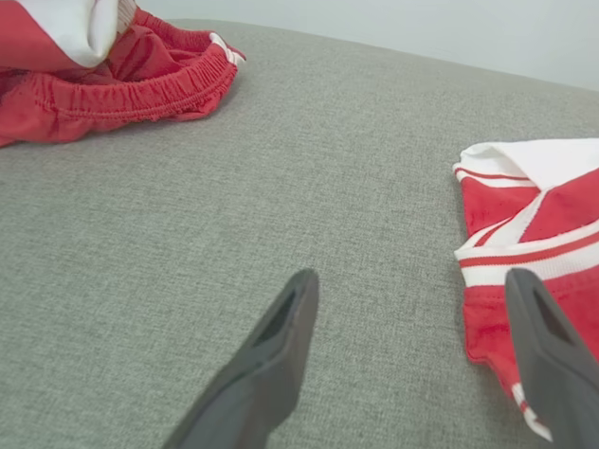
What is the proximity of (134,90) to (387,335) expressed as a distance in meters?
0.188

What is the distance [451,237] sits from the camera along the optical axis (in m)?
0.210

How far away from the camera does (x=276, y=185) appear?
24.3 cm

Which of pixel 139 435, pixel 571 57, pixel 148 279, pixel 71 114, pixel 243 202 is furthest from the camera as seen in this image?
pixel 571 57

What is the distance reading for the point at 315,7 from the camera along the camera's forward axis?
2.002 ft

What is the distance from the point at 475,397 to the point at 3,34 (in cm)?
26.3

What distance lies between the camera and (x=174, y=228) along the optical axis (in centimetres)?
22.4

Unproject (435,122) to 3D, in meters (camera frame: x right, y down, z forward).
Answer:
(0.088, -0.067, 0.294)

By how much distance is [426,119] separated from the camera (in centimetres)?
29.8

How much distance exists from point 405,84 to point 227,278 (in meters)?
0.223

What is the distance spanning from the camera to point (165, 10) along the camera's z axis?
0.676m

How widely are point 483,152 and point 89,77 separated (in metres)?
0.219

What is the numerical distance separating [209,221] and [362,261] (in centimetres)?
7.4

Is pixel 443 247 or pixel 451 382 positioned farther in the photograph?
pixel 443 247

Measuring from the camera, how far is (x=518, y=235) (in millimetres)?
172

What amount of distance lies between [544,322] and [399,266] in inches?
4.71

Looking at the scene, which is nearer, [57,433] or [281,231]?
[57,433]

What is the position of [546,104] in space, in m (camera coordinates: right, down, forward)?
(0.190, -0.096, 0.334)

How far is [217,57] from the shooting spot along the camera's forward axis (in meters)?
0.303

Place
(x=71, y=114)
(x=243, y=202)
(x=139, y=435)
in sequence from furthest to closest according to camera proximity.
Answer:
(x=71, y=114)
(x=243, y=202)
(x=139, y=435)

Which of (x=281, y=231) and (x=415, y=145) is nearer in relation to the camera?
(x=281, y=231)

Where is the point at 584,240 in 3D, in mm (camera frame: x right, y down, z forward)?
(108, 5, 157)

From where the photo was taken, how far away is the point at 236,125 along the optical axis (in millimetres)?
290
